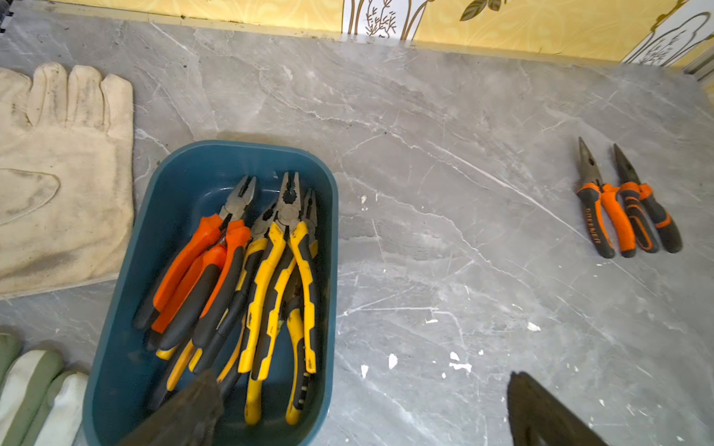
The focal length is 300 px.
I'd like the distance from the camera to point (353,25). Reply in plain English.
=> From where the picture was taken, point (353,25) is about 468 mm away.
What depth would a depth sensor at the camera report for the top yellow pliers near (266,281)? Reply in plain English.
=> The estimated depth of the top yellow pliers near (266,281) from the camera is 264 mm.
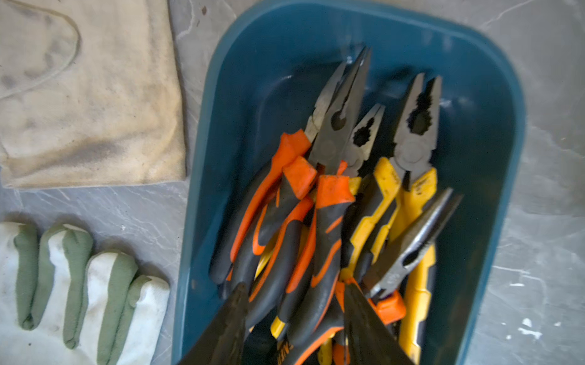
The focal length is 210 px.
I'd like the distance from the camera to the pliers near (329,221). Reply in plain English.
=> From where the picture was taken, the pliers near (329,221) is about 116 mm away.
What depth would a depth sensor at the camera report for point (461,327)? Reply in plain English.
=> The estimated depth of point (461,327) from the camera is 124 mm.
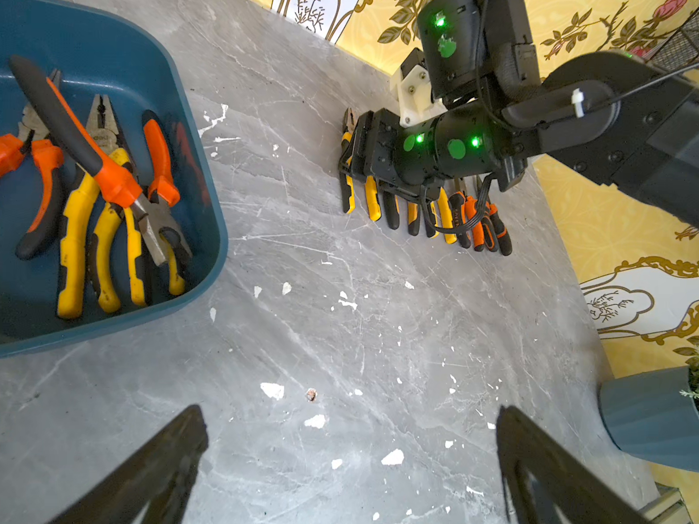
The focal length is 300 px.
I'd like the distance from the camera to the pliers near (103,216). Reply in plain English.
=> From where the picture was taken, the pliers near (103,216) is about 231 mm away.
What depth would a depth sensor at the camera report for the storage box near (204,216)? Reply in plain English.
=> The estimated depth of the storage box near (204,216) from the camera is 240 mm.
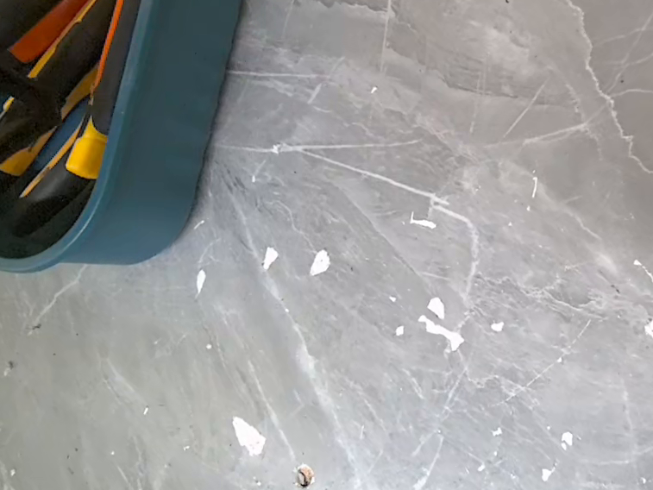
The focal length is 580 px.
I'd like the distance from the camera to point (518,174). Reply in plain English.
=> From where the picture was taken, point (518,174) is about 256 mm away.
What depth would a depth sensor at the camera report for point (92,244)? Reply in plain English.
=> The estimated depth of point (92,244) from the camera is 290 mm.
